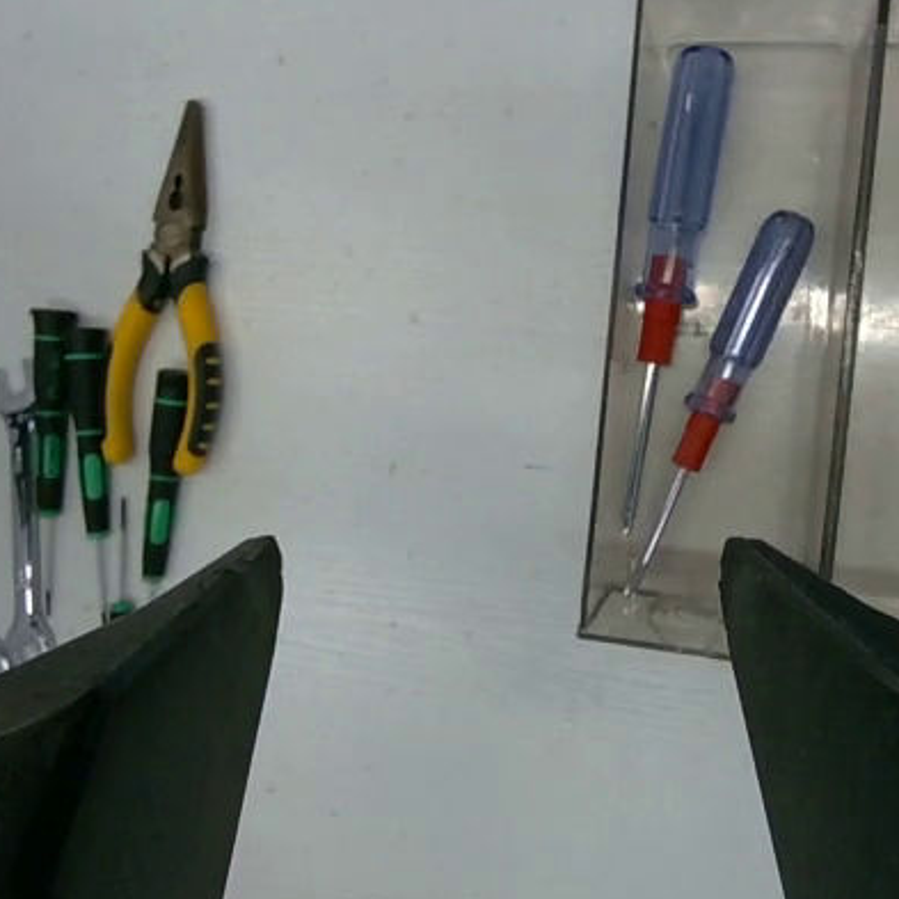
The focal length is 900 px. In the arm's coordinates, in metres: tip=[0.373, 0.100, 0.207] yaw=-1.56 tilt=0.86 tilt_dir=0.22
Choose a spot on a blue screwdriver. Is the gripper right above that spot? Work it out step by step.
Blue screwdriver: pixel (769, 275)
Where the gripper would land: (630, 474)
Offset right in the image ≈ 0.053 m
Offset up in the image ≈ 0.074 m
Image right, in the arm's axes = (cos(yaw), sin(yaw)) = (cos(-1.56), sin(-1.56)) = (0.011, -1.000)
Image up, in the arm's axes = (-sin(yaw), cos(yaw)) = (1.000, 0.011)
Move = offset right × image right + offset up × image up = 0.053 × (0.011, -1.000) + 0.074 × (1.000, 0.011) = (0.075, -0.052) m
Target = tip + move = (0.373, 0.100) + (0.075, -0.052) = (0.448, 0.048) m
Length of the move = √(0.075² + (-0.052)²) = 0.091 m
Lined up (within 0.02 m)? 0.091 ≥ 0.02, so no
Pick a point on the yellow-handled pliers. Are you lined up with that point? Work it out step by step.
Yellow-handled pliers: pixel (174, 266)
Where the gripper would land: (630, 474)
Offset right in the image ≈ -0.198 m
Offset up in the image ≈ 0.091 m
Image right, in the arm's axes = (cos(yaw), sin(yaw)) = (cos(-1.56), sin(-1.56)) = (0.011, -1.000)
Image up, in the arm's axes = (-sin(yaw), cos(yaw)) = (1.000, 0.011)
Move = offset right × image right + offset up × image up = -0.198 × (0.011, -1.000) + 0.091 × (1.000, 0.011) = (0.089, 0.199) m
Target = tip + move = (0.373, 0.100) + (0.089, 0.199) = (0.462, 0.299) m
Length of the move = √(0.089² + 0.199²) = 0.218 m
Lined up (within 0.02 m)? 0.218 ≥ 0.02, so no
